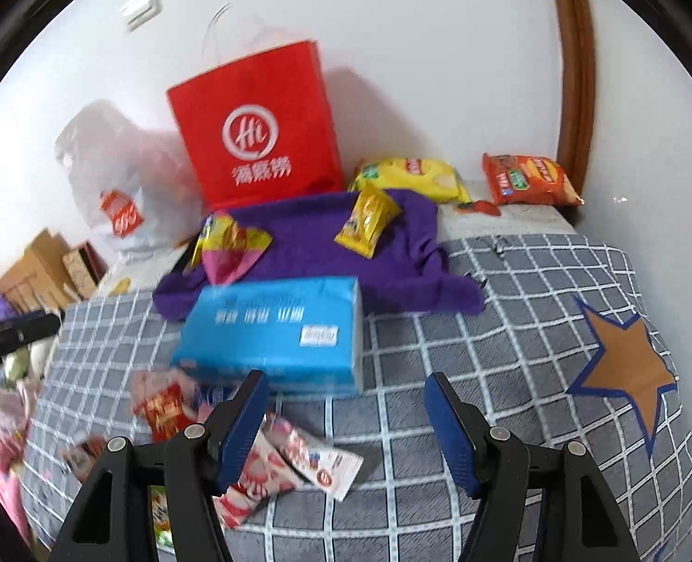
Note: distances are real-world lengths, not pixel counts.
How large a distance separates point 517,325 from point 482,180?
36.9cm

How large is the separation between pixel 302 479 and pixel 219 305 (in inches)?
6.25

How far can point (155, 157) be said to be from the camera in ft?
1.216

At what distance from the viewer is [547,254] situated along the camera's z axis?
0.302 meters

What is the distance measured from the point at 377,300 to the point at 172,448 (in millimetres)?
222

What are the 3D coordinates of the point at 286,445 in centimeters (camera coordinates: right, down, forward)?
(-4.3, 11.5, 17.4)

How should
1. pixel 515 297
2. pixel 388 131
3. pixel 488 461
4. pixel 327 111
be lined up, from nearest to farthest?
pixel 488 461
pixel 515 297
pixel 327 111
pixel 388 131

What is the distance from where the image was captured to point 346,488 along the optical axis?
0.153 meters

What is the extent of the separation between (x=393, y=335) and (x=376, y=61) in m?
0.441

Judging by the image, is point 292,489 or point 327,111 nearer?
point 292,489

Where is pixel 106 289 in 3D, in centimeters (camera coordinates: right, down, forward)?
(-46.0, 0.5, 40.3)

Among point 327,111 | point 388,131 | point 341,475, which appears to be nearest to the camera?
point 341,475

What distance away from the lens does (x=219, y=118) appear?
335 millimetres

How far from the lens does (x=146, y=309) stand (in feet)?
1.072

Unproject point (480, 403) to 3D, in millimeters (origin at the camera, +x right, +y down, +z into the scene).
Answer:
(107, 95, 191)

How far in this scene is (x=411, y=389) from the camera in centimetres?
21.2

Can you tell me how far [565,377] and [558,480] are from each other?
0.194 meters

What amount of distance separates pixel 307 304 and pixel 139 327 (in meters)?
0.267

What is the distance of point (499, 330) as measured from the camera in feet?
0.771

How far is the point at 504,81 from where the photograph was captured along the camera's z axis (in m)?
0.366

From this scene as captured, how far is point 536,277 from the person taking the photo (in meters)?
0.279

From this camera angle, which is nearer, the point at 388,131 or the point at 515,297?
the point at 515,297

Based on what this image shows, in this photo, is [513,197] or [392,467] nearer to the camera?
[392,467]
